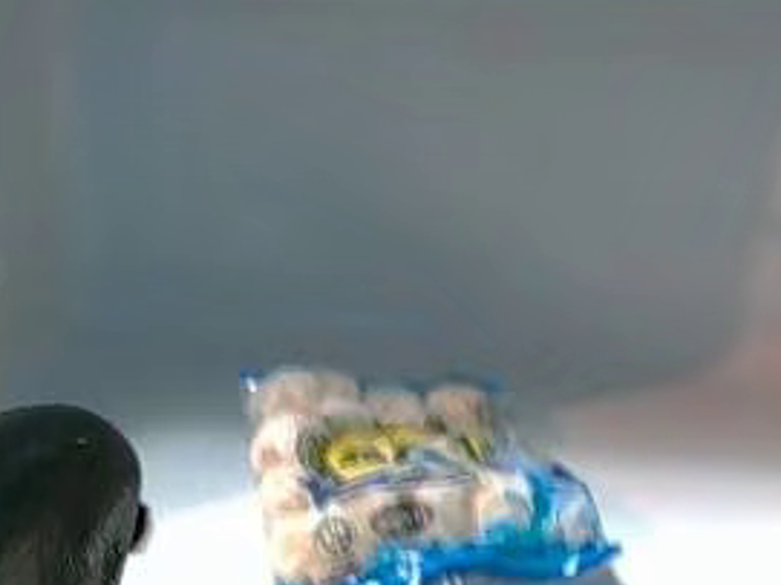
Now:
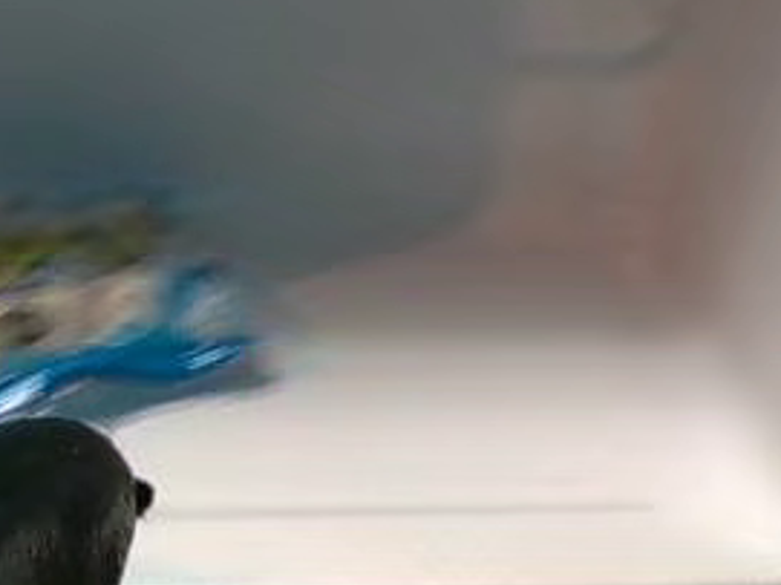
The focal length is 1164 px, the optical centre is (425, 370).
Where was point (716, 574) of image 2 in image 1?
out of view
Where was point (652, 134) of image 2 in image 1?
out of view
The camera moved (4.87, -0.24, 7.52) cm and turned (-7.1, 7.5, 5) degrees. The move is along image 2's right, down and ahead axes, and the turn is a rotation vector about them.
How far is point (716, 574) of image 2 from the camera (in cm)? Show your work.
In image 1: out of view, so can't triangulate
Depth by eye: about 26.6 cm
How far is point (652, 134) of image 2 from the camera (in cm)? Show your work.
In image 1: out of view, so can't triangulate
Depth by eye: about 38.2 cm
